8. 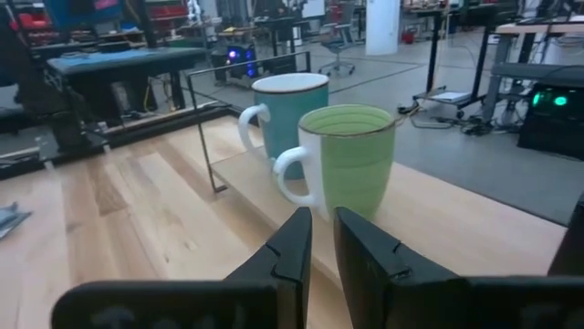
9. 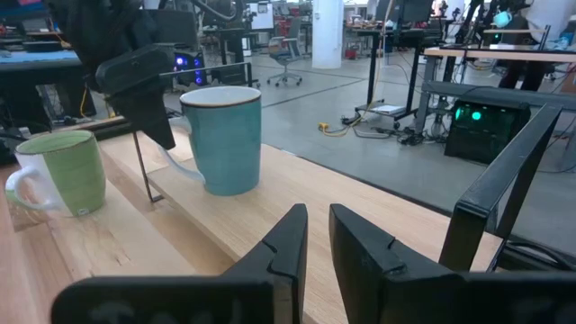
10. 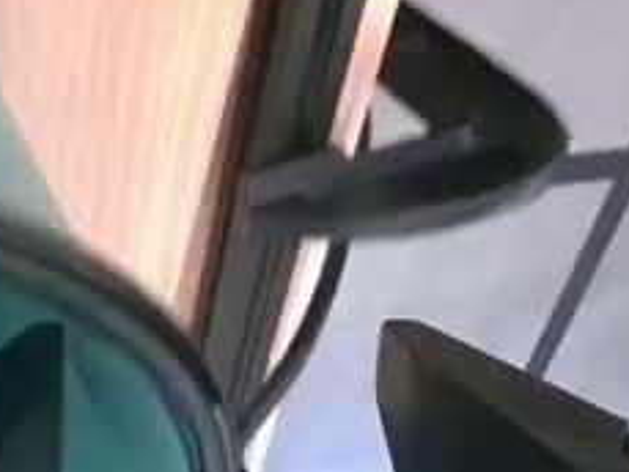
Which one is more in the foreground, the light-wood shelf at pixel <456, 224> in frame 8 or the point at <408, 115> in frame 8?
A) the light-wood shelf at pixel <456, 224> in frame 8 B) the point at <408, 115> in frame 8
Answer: A
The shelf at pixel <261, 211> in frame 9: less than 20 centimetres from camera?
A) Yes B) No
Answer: B
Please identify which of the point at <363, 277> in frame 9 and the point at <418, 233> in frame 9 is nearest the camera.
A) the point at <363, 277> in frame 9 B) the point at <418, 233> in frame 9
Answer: A
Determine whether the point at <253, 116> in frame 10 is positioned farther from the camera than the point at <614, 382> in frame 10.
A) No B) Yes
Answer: A
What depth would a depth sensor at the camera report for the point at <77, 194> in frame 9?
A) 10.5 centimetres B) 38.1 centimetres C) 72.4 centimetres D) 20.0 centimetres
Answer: B
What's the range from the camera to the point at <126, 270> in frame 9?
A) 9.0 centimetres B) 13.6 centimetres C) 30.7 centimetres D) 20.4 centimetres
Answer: C
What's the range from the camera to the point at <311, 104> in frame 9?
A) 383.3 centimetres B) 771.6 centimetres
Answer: A
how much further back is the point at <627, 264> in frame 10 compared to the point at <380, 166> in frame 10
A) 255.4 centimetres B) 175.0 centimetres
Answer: B
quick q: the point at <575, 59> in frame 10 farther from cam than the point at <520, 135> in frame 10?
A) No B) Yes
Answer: B
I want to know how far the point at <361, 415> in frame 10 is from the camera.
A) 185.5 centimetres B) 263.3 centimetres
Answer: A
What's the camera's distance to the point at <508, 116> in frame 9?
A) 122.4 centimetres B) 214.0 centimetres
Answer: B
